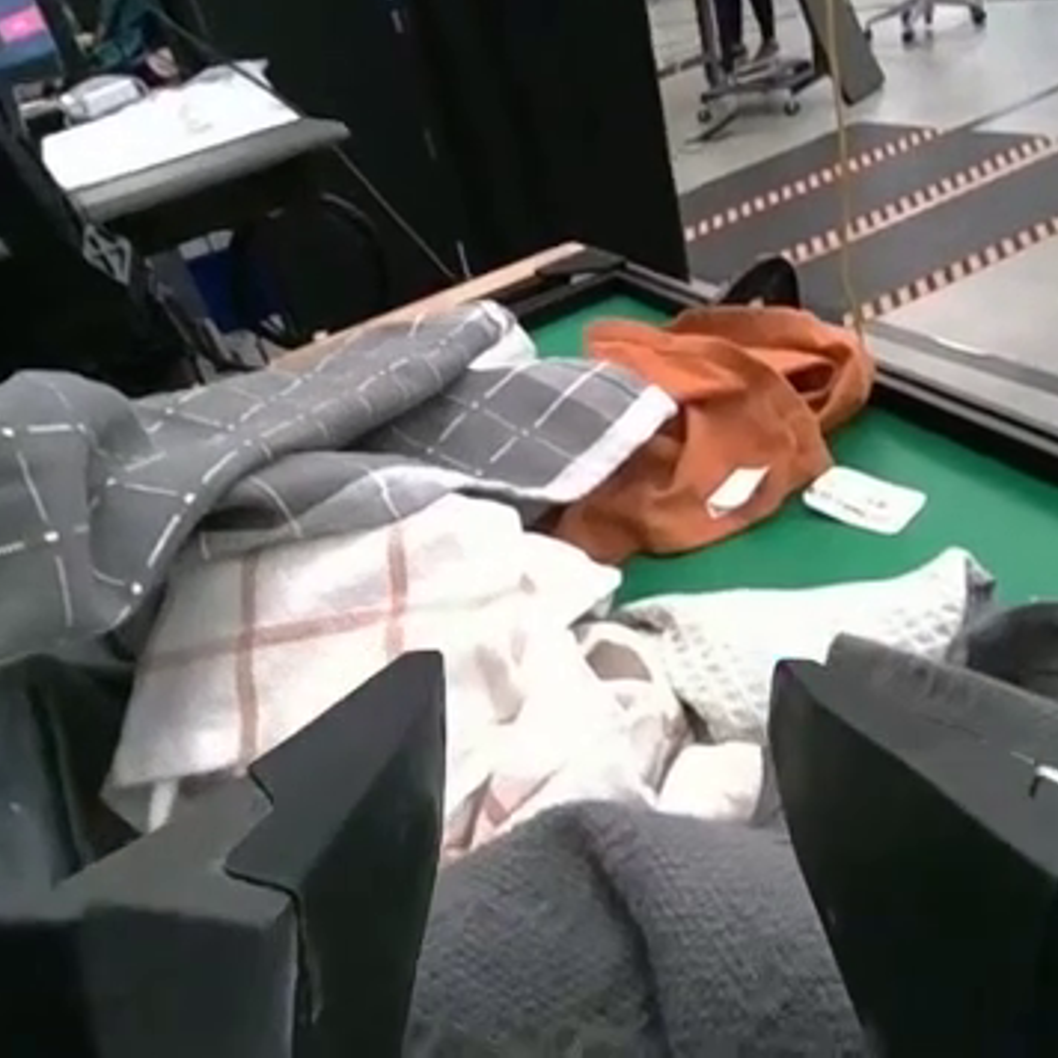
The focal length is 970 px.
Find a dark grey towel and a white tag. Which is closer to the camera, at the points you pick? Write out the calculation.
Dark grey towel: at (625, 940), depth ≈ 16.5 cm
White tag: at (878, 506), depth ≈ 46.0 cm
Depths: 16.5 < 46.0
Answer: dark grey towel
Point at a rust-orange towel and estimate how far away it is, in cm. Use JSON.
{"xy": [765, 372], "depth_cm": 48.9}
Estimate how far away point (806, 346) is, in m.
0.519
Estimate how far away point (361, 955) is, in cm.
7.1
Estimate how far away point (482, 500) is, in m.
0.360
